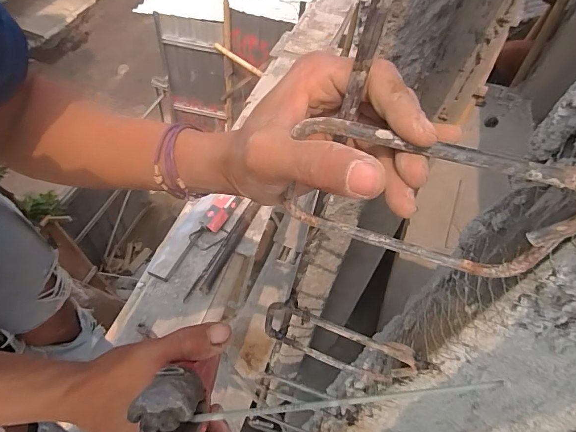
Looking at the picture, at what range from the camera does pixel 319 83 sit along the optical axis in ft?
0.672

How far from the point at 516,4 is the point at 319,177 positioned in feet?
2.261

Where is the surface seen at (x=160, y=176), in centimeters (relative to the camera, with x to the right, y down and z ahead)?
(-8.9, -2.8, 26.4)

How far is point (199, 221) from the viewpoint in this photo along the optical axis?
1.433 m

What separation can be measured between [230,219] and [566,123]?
51.16 inches

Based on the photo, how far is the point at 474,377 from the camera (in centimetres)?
35.0

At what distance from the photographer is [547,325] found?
27.1 centimetres

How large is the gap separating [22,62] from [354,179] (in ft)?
0.852

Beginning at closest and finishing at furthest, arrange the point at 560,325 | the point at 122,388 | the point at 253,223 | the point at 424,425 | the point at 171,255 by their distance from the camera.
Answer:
the point at 122,388 < the point at 560,325 < the point at 424,425 < the point at 171,255 < the point at 253,223

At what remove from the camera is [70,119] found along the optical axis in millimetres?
286

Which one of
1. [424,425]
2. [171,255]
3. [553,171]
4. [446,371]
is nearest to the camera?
[553,171]

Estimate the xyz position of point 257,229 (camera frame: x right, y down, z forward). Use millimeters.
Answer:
(-122, 50, 1489)

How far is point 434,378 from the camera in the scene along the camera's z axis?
1.260 feet

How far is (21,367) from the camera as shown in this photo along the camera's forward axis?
26.2 centimetres

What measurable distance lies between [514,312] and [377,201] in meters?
0.809

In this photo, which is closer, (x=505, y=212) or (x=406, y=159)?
(x=406, y=159)

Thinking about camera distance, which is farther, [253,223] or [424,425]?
[253,223]

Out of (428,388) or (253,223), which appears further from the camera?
(253,223)

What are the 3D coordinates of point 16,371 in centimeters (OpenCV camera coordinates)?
(-19.1, 10.9, 26.0)

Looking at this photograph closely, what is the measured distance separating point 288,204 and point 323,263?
69.2cm

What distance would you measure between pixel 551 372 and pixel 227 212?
1.250 meters

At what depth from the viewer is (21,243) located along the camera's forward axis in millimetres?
552

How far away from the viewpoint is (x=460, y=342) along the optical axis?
0.319 meters
